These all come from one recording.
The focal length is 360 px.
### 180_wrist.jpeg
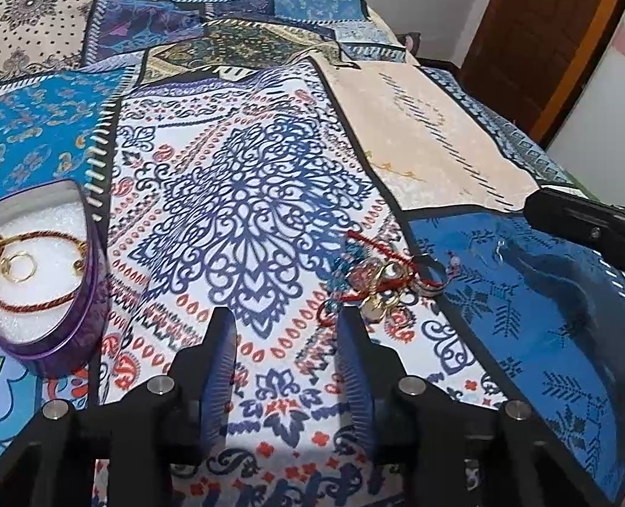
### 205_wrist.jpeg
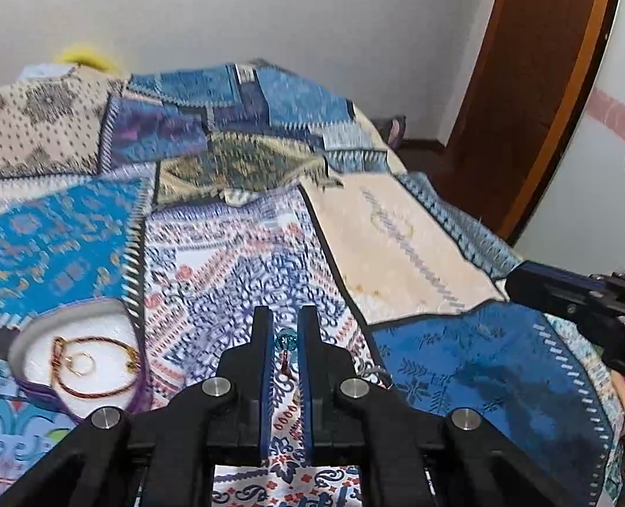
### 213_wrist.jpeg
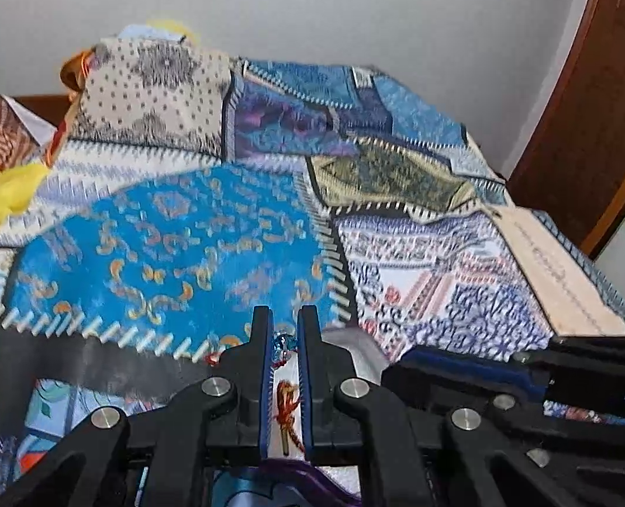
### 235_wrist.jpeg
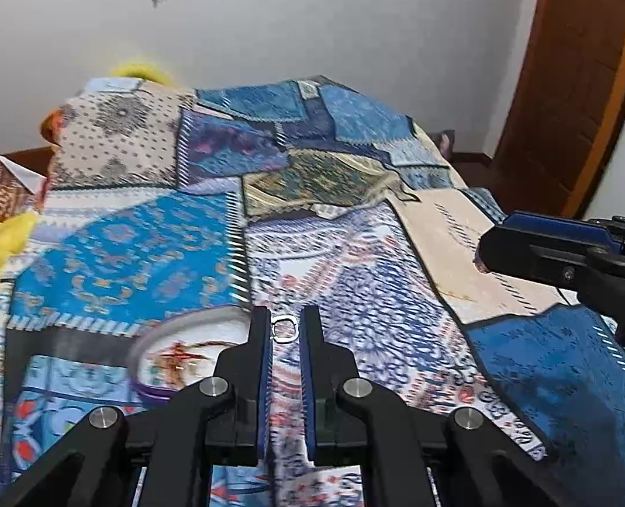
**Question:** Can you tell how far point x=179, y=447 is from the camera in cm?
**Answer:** 6.1cm, roughly.

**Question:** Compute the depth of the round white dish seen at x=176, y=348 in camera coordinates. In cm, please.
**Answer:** About 23.5cm.

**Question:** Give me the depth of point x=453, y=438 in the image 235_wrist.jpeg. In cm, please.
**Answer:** The depth is 6.8cm.

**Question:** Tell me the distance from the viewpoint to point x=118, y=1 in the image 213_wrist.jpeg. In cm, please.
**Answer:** 90.2cm.

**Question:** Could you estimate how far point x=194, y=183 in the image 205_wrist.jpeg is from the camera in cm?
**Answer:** 42.4cm, roughly.

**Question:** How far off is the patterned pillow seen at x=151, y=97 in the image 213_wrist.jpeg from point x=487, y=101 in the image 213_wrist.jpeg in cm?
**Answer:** 186.1cm

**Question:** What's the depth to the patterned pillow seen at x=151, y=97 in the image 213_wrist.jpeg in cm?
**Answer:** The camera is 41.9cm from the patterned pillow seen at x=151, y=97 in the image 213_wrist.jpeg.

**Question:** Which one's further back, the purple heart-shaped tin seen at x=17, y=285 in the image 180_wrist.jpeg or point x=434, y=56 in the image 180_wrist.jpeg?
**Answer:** Point x=434, y=56 in the image 180_wrist.jpeg is deeper.

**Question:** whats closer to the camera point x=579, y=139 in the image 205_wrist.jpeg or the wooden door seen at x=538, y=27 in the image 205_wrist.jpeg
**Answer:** Point x=579, y=139 in the image 205_wrist.jpeg.

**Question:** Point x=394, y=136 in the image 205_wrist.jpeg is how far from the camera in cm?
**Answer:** 162.3cm or so.

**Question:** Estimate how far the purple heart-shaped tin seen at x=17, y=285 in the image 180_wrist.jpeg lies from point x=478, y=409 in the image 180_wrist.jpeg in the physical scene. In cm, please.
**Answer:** It's about 18.7cm.

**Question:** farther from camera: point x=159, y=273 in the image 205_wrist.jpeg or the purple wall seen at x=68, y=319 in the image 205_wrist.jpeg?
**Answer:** Point x=159, y=273 in the image 205_wrist.jpeg is deeper.

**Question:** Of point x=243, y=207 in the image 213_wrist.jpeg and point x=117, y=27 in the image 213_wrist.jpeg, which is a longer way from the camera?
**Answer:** Point x=117, y=27 in the image 213_wrist.jpeg, by depth.

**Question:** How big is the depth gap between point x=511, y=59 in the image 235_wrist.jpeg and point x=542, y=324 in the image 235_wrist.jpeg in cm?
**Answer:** 146.4cm behind.

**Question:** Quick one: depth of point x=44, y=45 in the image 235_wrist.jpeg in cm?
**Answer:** Looks like 91.5cm.

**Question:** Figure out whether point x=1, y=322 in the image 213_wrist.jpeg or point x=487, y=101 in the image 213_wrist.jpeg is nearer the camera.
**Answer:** Point x=1, y=322 in the image 213_wrist.jpeg is closest.

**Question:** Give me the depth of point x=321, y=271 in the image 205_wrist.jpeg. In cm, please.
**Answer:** Estimated at 28.7cm.

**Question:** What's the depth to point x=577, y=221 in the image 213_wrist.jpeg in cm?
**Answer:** Around 151.3cm.

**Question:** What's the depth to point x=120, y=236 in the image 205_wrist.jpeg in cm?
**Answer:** Its depth is about 30.3cm.

